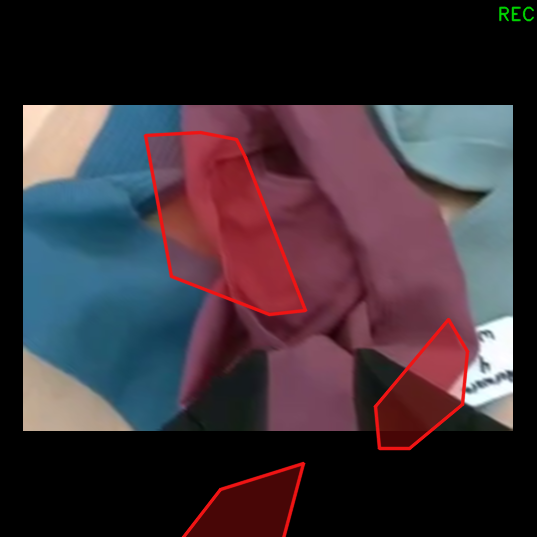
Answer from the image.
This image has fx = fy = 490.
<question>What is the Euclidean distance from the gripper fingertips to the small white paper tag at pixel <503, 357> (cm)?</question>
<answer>18.0 cm</answer>
